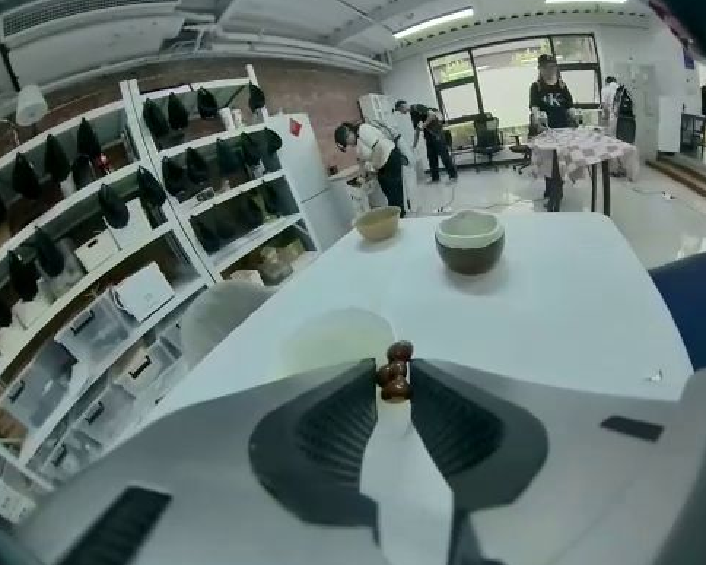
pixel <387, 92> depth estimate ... 4218 millimeters
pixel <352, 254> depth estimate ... 522 millimeters
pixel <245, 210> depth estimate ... 1740 millimeters
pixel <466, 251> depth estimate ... 284 millimeters
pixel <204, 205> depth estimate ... 1512 millimeters
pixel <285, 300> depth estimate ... 452 millimeters
